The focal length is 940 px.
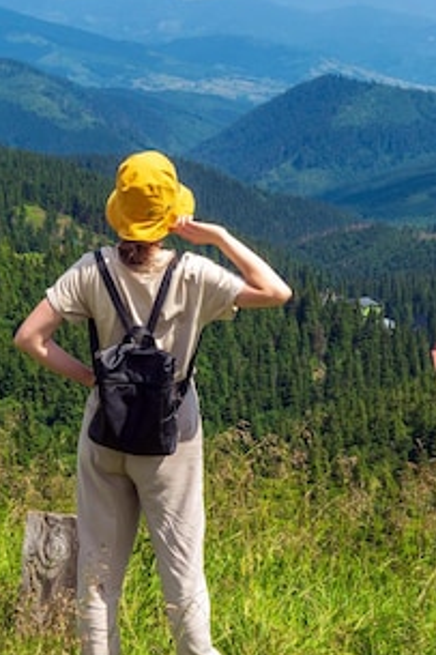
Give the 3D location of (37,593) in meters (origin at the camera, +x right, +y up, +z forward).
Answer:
(-1.00, -1.47, 5.27)

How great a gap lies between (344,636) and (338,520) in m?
1.94

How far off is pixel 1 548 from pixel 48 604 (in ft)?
4.57

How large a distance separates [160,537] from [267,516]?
2651 mm

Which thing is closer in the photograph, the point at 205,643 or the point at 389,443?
the point at 205,643

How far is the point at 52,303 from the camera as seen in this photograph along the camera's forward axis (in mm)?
4677

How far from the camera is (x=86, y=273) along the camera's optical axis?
15.3 ft

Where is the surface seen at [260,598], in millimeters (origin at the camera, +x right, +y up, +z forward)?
(257, -1629, 5794)

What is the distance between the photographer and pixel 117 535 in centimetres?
498

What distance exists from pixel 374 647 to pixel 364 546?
68.5 inches

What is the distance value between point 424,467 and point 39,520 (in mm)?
3573

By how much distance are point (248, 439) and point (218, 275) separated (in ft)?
11.2

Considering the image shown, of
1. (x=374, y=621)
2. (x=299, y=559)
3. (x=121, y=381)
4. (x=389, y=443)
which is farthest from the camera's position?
(x=389, y=443)

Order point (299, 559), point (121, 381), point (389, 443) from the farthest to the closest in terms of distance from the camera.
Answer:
1. point (389, 443)
2. point (299, 559)
3. point (121, 381)

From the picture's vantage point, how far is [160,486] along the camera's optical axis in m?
4.79

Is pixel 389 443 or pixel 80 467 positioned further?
pixel 389 443

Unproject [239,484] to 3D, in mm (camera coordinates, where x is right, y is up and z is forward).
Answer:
(167, -1233, 7514)

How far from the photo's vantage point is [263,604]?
5.73 metres

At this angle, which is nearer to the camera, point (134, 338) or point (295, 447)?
point (134, 338)

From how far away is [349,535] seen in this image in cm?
726

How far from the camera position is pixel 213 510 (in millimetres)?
7321

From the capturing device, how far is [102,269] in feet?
15.3

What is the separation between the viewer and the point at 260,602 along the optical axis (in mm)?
5748
